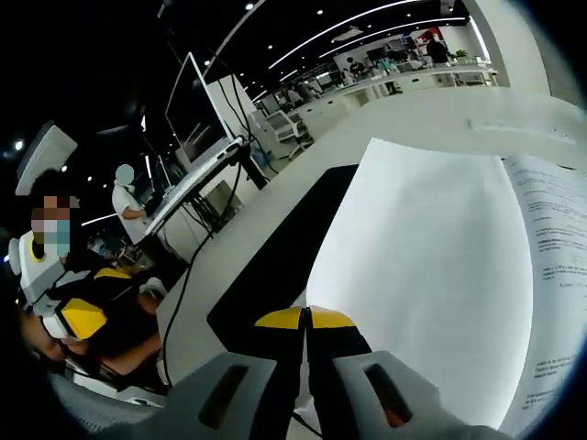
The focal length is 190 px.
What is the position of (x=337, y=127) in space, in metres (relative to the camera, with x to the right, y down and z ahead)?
(0.122, -0.326, 0.592)

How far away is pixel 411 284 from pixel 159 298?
903mm

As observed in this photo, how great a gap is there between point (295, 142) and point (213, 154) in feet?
9.74

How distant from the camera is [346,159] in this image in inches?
13.86

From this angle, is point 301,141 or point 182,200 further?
point 301,141

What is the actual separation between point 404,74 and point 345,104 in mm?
968

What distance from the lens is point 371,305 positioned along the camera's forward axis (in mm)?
126

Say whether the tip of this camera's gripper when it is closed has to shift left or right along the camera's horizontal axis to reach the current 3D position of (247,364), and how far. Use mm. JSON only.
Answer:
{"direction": "left", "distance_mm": 23}

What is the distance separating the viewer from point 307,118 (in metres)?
2.60

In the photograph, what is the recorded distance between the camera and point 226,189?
1.78 metres

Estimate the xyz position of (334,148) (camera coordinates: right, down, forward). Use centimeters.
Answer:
(7.8, -18.4, 43.8)

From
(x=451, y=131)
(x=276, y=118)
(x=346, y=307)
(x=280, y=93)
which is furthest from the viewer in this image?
(x=280, y=93)

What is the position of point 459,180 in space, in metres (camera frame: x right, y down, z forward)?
(0.171, -0.048, 0.154)

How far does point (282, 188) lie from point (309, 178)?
2.45 inches

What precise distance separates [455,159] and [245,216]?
378mm

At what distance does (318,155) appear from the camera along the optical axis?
44.8 centimetres

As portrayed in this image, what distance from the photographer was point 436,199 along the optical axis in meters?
0.16

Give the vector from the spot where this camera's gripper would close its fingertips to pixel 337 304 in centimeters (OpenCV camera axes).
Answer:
(2.4, 0.0, 1.2)

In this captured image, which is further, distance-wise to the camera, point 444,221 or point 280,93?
point 280,93

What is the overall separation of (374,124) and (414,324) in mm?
504

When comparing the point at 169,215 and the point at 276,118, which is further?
the point at 276,118

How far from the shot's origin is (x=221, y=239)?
0.36 m

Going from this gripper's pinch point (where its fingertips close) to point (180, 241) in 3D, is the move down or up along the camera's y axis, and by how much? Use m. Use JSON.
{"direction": "down", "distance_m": 0.098}

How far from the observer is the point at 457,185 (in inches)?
5.97

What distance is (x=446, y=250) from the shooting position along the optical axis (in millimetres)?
117

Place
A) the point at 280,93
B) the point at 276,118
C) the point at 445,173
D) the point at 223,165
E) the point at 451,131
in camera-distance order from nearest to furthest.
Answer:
the point at 445,173, the point at 451,131, the point at 223,165, the point at 276,118, the point at 280,93

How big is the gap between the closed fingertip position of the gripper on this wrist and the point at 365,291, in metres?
0.05
